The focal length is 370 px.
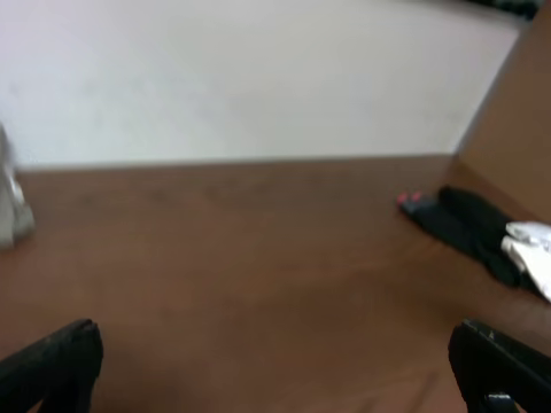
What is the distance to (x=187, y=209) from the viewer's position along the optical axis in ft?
2.098

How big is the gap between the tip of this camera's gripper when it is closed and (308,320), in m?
0.432

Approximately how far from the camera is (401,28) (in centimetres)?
77.3

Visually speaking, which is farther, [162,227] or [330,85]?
[330,85]

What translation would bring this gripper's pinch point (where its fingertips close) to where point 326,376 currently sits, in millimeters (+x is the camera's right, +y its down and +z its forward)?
(62, 171, 350)

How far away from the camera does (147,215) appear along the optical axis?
605 millimetres

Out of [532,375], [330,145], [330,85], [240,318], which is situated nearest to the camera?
[532,375]

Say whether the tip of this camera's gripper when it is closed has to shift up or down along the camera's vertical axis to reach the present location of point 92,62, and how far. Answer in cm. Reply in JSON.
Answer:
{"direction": "up", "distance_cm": 25.6}

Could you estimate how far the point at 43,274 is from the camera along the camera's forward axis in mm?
471

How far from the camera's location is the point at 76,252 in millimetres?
511

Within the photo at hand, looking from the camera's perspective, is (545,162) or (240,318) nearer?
(240,318)

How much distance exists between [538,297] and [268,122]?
0.607m

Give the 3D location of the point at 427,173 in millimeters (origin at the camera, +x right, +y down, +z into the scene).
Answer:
(398, -86, 971)

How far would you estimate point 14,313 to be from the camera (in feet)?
1.381

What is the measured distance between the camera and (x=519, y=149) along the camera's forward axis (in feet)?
3.094

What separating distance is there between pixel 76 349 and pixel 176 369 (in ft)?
1.199

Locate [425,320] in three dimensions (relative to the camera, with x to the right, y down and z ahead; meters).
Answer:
(0.225, 0.171, 0.556)

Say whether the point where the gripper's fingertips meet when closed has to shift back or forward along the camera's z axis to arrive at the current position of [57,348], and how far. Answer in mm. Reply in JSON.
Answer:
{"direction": "back", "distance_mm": 17}

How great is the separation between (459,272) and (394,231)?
13.6 centimetres

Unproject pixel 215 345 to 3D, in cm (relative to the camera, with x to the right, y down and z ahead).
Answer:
(-7.2, 16.7, 44.6)

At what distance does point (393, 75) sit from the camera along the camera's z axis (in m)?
0.838

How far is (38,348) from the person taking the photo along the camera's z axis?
7.4cm

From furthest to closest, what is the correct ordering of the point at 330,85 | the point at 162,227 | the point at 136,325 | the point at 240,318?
the point at 330,85
the point at 162,227
the point at 240,318
the point at 136,325

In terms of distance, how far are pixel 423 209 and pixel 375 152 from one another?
0.253 metres

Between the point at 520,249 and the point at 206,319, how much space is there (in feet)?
1.832

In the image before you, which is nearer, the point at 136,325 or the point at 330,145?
the point at 136,325
